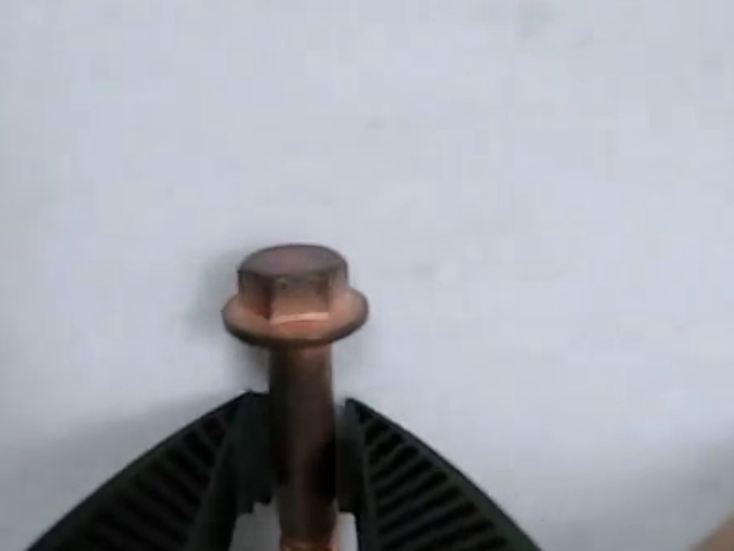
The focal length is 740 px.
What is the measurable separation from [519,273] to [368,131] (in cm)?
3.4

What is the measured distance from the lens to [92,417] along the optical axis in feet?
0.416

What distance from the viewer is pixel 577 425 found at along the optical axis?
0.131 meters

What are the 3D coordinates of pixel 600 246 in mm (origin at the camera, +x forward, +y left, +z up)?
(124, -38, 5)

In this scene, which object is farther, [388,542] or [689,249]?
[689,249]

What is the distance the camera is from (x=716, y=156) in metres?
0.122

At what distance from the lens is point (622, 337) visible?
0.420ft

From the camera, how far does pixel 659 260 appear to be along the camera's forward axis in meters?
0.125

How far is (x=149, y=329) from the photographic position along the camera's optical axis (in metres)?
0.123

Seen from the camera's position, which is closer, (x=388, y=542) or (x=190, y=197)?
(x=388, y=542)

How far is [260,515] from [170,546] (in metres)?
0.038

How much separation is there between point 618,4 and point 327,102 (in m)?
0.045

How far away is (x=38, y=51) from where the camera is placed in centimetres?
11.2

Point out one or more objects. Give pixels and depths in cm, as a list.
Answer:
- copper bolt [298, 300]: 11.2 cm

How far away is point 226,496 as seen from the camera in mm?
110

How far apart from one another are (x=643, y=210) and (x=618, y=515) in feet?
0.182

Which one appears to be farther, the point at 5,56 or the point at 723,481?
the point at 723,481

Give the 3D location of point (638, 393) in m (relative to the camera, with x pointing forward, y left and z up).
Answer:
(0.131, -0.046, -0.020)
